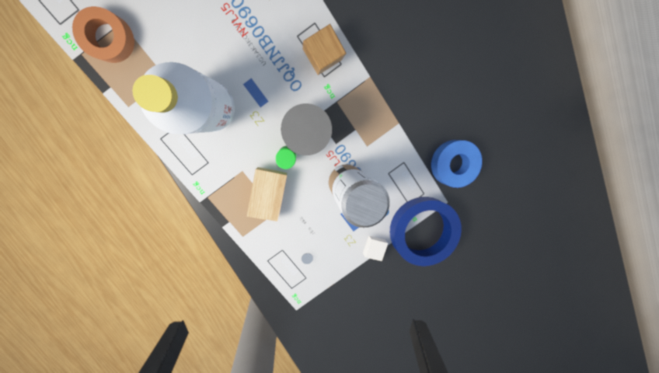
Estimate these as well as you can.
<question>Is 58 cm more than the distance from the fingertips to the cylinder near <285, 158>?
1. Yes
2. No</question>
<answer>1</answer>
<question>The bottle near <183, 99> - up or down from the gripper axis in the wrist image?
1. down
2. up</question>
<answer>2</answer>
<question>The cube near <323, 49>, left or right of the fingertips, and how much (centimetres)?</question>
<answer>right 0.9 cm</answer>
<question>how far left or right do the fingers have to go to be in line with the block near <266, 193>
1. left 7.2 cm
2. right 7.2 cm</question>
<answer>1</answer>
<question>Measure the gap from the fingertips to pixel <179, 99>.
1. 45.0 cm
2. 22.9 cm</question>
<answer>2</answer>
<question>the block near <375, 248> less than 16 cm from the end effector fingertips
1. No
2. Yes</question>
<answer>1</answer>
